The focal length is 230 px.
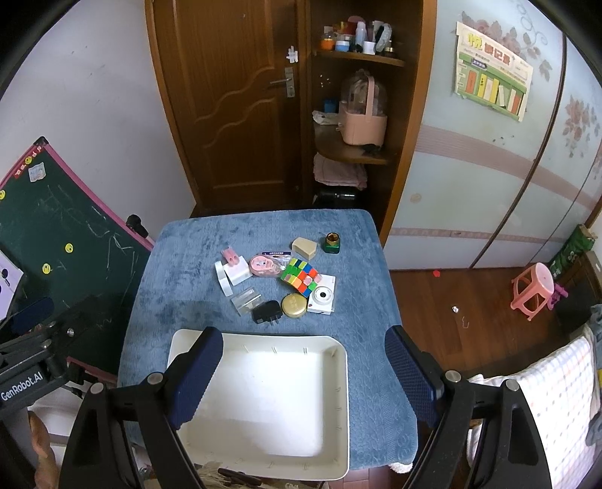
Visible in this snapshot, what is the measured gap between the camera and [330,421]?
1.157 feet

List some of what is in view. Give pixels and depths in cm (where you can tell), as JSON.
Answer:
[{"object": "colourful puzzle cube", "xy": [300, 277], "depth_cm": 46.0}, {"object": "pink stool", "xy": [534, 290]}, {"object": "round gold tin", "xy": [294, 306], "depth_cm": 47.8}, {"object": "empty white tray", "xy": [339, 395]}, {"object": "black plug adapter", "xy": [267, 311], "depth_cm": 46.7}]

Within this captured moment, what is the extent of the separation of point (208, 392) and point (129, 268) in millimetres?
534

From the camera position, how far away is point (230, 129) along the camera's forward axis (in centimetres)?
119.5

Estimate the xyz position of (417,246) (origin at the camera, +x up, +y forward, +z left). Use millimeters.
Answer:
(105, 1148, -607)

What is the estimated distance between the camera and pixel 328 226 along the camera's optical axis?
62.8 cm

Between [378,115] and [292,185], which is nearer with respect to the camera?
[378,115]

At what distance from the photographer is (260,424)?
350 mm

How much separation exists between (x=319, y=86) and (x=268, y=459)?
148.4 centimetres

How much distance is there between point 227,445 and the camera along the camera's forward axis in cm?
32.0

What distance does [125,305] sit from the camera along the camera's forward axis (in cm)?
58.7

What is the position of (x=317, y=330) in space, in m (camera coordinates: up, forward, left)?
(-0.131, 0.461, -0.027)

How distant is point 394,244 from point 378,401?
0.91 m

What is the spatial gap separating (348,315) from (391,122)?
732 mm

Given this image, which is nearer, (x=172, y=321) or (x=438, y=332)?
(x=172, y=321)

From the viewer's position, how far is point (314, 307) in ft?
1.54

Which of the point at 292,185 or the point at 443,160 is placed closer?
the point at 443,160

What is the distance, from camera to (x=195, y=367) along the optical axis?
81 mm
